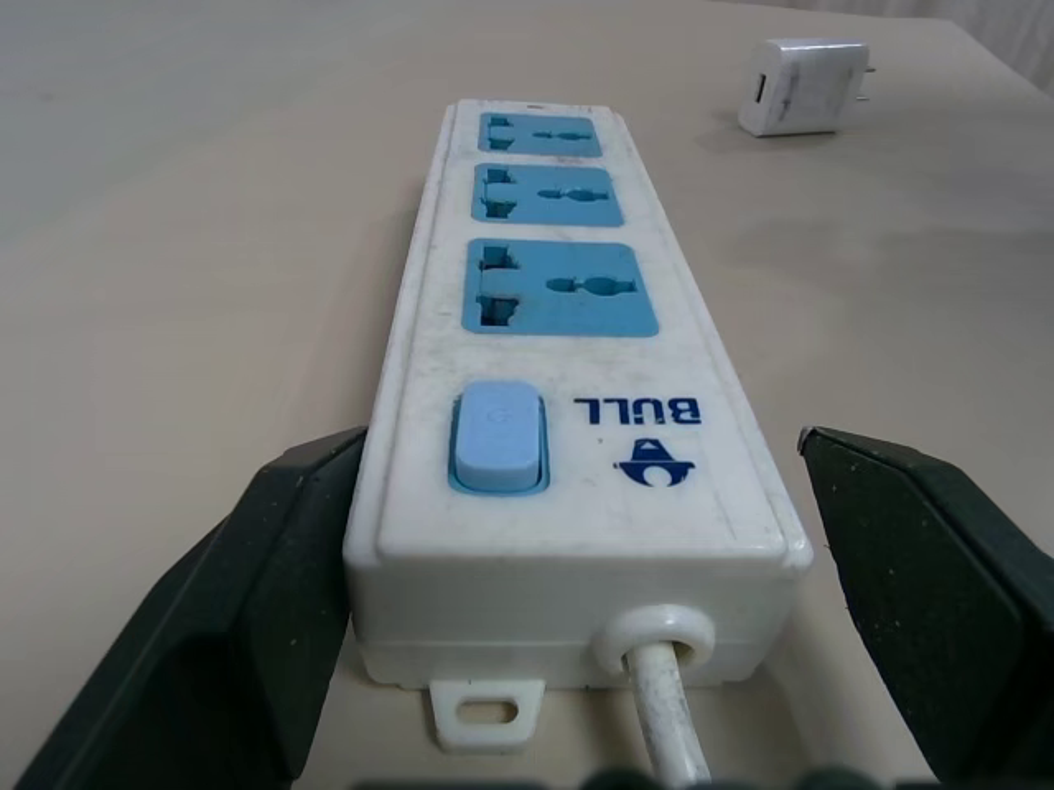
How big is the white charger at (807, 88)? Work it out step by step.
Physical span ≈ 5.0 cm
Edges: (748, 88), (860, 88)
Span in the image = 860 - 748 = 112 px
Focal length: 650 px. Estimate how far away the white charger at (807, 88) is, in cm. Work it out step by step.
Distance from the camera = focal length · physical span / span in the image = 650 · 5.0 / 112 = 29.0 cm
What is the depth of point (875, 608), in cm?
8.3
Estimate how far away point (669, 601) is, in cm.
8.3
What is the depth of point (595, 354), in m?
0.106
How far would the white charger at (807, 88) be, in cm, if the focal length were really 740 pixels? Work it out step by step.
Distance from the camera = focal length · physical span / span in the image = 740 · 5.0 / 112 = 33.0 cm
